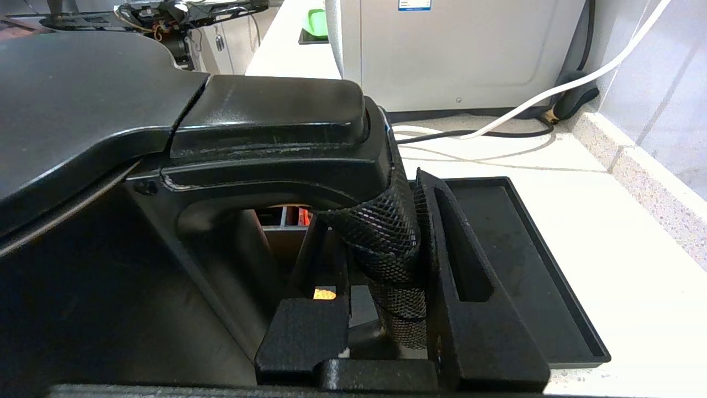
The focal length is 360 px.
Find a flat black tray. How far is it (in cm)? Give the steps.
Location: (514, 248)
Edges: (475, 178), (582, 366)
Size in the image = √((582 − 475)² + (366 − 178)²) = 216 px
Physical size ≈ 24.0 cm
Distance = focal length × physical size / size in the image = 360 × 24.0 / 216 = 40.0 cm
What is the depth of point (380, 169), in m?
0.083
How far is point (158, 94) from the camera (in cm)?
9.1
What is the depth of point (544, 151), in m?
0.530
